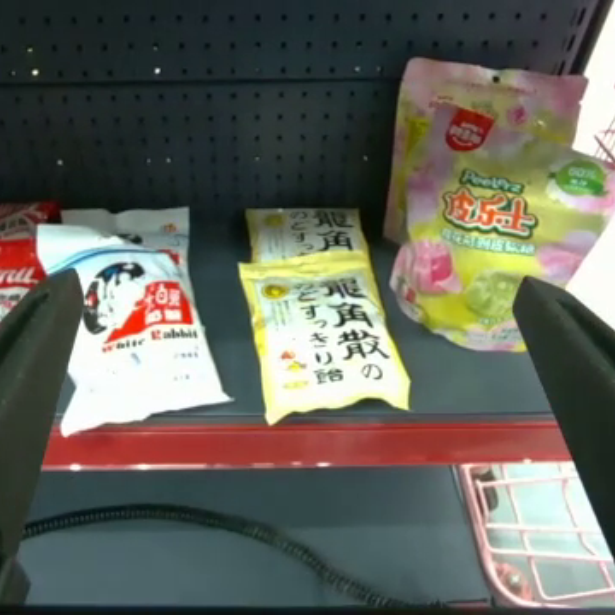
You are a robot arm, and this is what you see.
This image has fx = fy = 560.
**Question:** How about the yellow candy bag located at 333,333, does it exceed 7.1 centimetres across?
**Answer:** Yes.

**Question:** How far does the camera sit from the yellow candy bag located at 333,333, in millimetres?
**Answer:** Its depth is about 485 millimetres.

